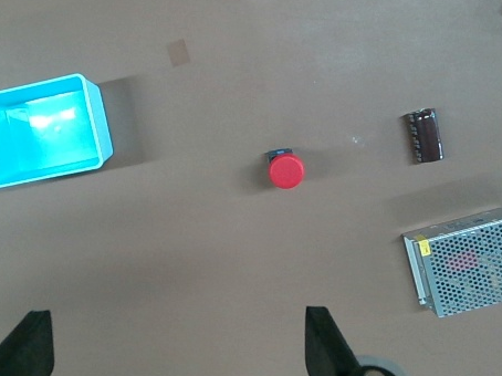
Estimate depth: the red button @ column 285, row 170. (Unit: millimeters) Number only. 471
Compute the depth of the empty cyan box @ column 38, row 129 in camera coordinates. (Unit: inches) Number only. 22.0
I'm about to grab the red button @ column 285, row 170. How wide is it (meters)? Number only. 0.040
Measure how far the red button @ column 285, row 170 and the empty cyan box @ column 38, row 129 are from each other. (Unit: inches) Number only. 12.7
